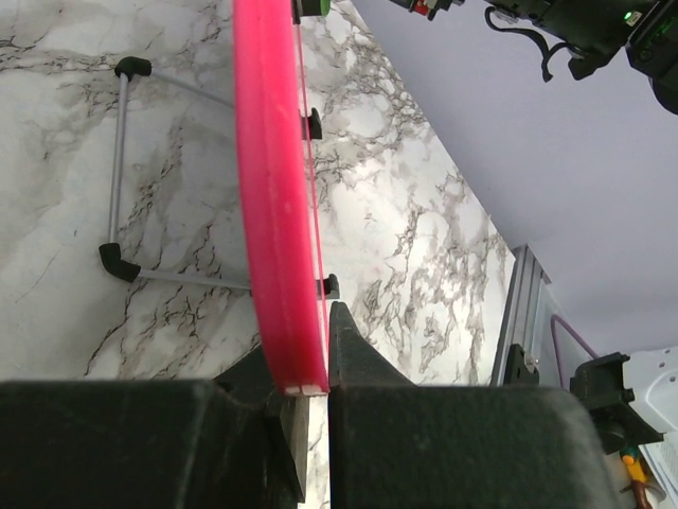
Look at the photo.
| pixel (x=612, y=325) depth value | 733 mm |
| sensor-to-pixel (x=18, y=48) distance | 237 mm |
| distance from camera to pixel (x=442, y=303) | 478 mm |
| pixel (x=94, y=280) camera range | 229 mm |
